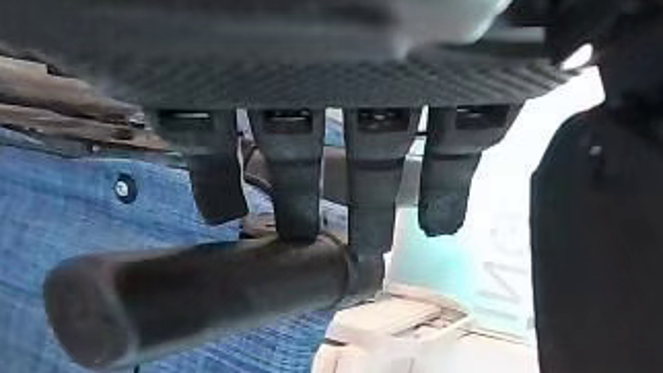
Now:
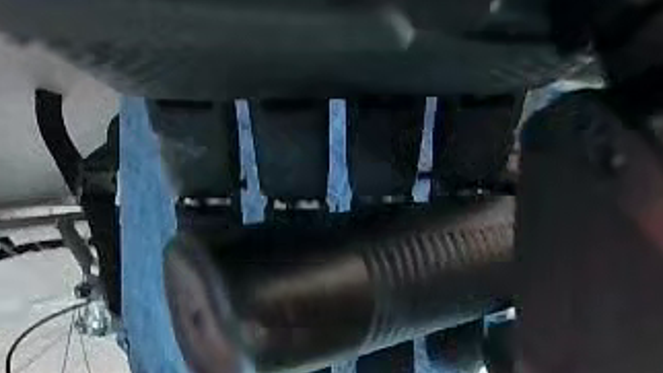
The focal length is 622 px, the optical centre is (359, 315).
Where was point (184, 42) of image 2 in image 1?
on the gripper
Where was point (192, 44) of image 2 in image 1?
on the gripper
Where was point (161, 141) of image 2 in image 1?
on the gripper
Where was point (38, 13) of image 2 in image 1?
on the gripper
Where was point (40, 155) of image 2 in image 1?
out of view
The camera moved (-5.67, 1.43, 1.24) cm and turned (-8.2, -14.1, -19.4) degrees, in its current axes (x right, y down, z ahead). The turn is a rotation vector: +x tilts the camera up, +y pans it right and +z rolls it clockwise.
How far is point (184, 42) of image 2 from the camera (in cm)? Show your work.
Match in image 1: it moves with the camera, so can't triangulate
Depth ≈ 6.3 cm
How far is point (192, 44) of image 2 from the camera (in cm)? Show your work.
Match in image 1: it moves with the camera, so can't triangulate
Depth ≈ 6.4 cm
